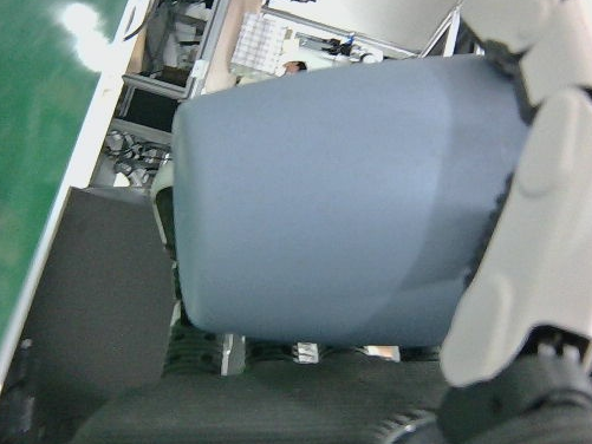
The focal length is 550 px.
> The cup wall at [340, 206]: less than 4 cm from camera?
No.
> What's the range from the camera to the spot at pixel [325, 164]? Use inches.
About 3.8 in.
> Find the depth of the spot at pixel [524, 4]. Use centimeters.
About 8.5 cm.
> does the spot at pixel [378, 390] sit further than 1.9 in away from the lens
Yes.
